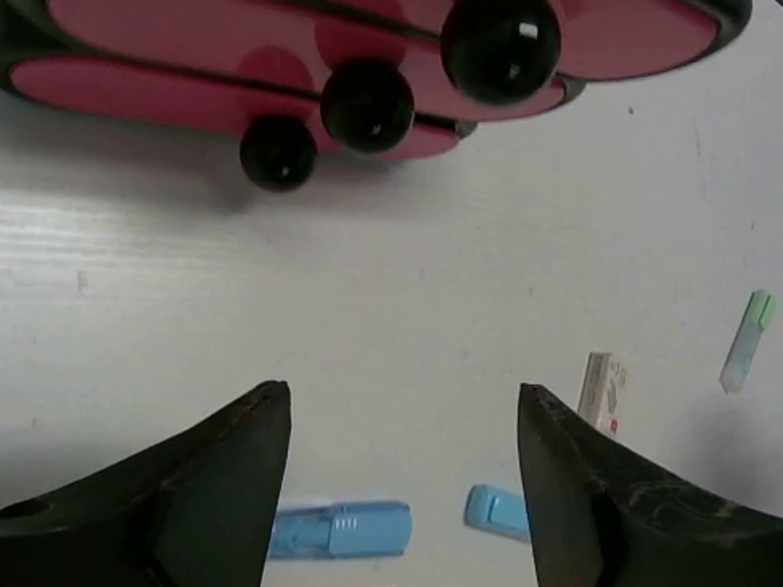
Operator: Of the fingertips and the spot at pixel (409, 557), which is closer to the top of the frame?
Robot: the fingertips
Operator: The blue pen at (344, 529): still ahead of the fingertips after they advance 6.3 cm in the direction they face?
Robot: no
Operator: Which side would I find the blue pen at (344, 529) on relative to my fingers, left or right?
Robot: left
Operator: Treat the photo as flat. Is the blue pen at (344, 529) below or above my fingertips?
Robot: below
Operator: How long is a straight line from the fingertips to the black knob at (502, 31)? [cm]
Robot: 9.0 cm
